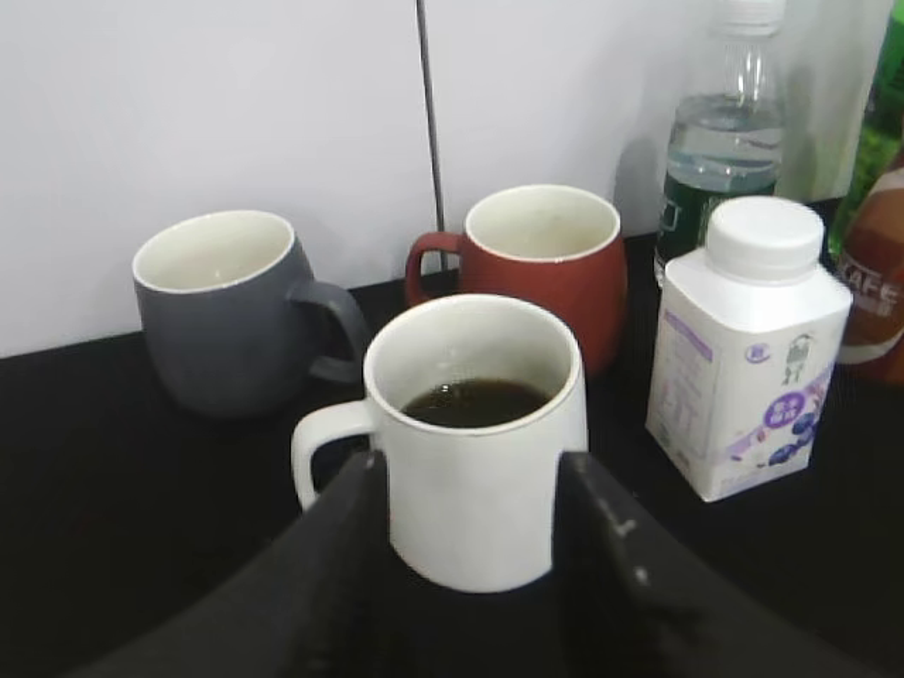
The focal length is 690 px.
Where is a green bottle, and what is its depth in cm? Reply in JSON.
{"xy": [880, 133], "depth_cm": 37.7}
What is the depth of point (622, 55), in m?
0.411
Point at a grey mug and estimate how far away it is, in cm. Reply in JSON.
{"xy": [233, 307], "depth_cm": 32.0}
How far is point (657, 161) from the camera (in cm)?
45.6
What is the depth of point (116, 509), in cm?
31.6
